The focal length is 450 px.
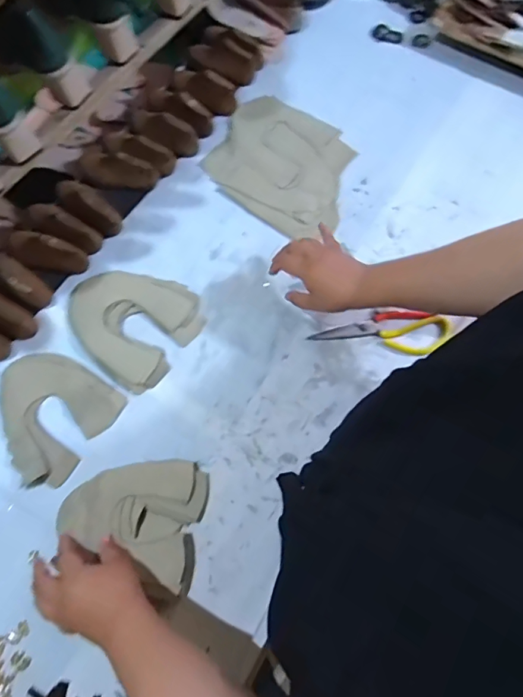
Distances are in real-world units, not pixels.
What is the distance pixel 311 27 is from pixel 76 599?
0.992 metres

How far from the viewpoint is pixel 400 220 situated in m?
0.755

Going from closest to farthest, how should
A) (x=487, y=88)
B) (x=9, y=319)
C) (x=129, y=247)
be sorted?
(x=9, y=319)
(x=129, y=247)
(x=487, y=88)

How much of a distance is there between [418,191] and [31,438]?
2.375 feet

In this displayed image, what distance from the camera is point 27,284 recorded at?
671mm

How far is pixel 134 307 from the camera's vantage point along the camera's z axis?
0.691 metres

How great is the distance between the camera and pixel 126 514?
59.7cm

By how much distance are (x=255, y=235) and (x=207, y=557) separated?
1.612ft

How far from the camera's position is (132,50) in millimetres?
711

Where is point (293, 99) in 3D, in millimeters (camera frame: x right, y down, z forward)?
(58, -458, 824)

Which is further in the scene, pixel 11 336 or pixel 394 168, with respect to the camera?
pixel 394 168

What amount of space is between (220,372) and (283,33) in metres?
0.647

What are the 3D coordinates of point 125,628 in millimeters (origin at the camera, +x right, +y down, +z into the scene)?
(-145, 298, 478)

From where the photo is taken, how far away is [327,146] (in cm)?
80.1

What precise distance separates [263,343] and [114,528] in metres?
0.328

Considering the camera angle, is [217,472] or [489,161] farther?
[489,161]

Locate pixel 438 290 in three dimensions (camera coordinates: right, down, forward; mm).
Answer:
(197, -64, 499)

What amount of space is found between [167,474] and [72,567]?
155 mm

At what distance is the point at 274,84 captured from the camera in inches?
32.60

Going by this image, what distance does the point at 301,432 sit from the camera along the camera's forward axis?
0.648m

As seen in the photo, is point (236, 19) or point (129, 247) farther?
point (236, 19)

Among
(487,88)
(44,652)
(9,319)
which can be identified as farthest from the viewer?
(487,88)

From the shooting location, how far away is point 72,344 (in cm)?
68.0
